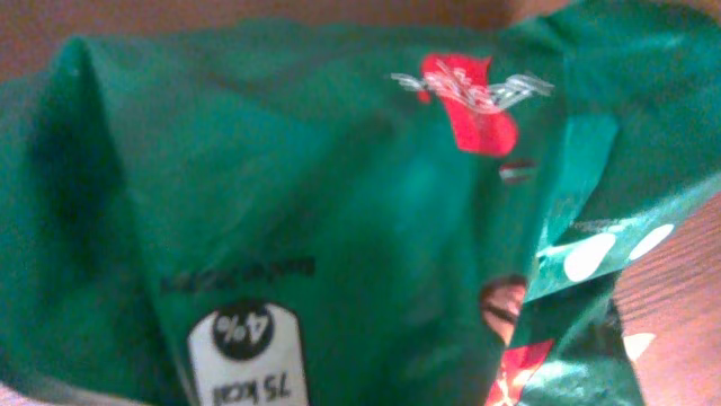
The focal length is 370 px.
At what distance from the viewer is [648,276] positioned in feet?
0.702

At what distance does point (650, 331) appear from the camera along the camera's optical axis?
224mm

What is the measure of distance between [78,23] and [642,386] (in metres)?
0.344

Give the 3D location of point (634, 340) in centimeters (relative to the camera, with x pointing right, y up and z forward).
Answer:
(17.0, -8.5, 22.2)

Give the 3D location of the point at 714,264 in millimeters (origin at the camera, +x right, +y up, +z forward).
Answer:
(225, -39, 228)

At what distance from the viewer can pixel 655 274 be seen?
21.5cm

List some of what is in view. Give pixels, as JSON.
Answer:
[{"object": "crumpled green packet", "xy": [338, 204]}]

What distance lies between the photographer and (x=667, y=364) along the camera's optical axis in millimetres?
236

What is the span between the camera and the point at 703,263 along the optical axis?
0.738 feet

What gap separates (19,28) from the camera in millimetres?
109

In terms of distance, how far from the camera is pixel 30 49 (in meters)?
0.111

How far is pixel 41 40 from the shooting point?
11.2cm
